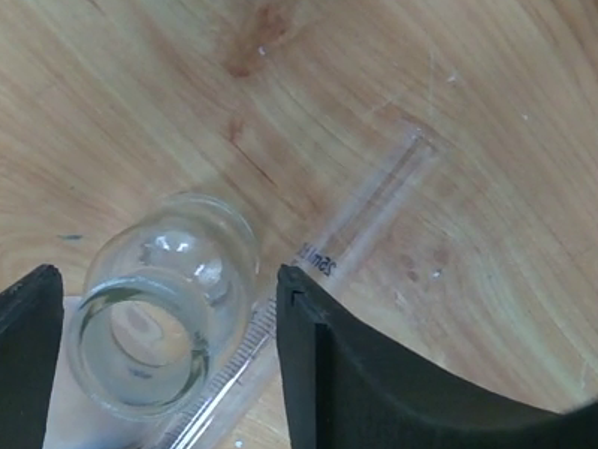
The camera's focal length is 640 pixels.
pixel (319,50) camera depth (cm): 20
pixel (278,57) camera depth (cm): 20
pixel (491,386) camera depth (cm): 23
